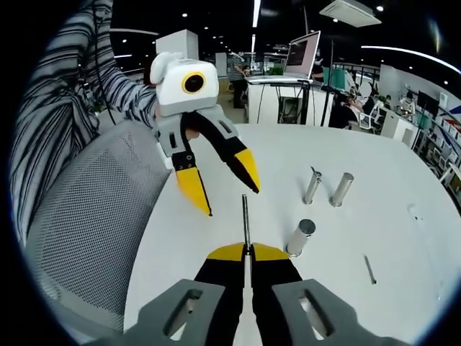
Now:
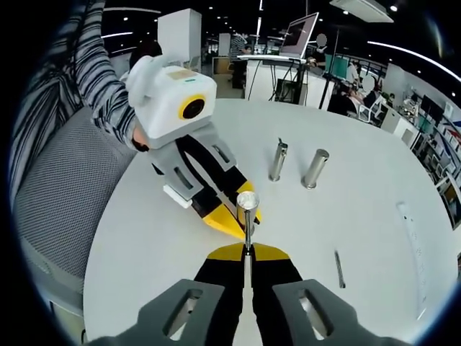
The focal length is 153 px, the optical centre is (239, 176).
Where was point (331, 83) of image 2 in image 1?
[331, 95]
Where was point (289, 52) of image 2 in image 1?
[295, 72]
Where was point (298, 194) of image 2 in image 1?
[329, 214]
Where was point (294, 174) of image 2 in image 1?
[324, 196]
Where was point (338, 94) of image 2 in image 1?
[338, 105]
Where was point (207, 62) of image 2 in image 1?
hidden
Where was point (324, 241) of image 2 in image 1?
[355, 249]
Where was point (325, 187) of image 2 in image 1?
[350, 203]
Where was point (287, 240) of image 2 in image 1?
[328, 254]
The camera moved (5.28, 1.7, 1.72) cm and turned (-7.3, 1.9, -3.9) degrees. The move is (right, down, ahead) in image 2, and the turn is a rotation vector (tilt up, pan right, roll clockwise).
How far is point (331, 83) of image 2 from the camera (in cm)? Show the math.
Same point in image 1: (331, 95)
Lens distortion: too large to triangulate
Depth by eye ≈ 143.7 cm
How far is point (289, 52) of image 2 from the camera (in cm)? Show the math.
Same point in image 1: (295, 72)
Lens distortion: too large to triangulate
Depth by eye ≈ 48.8 cm
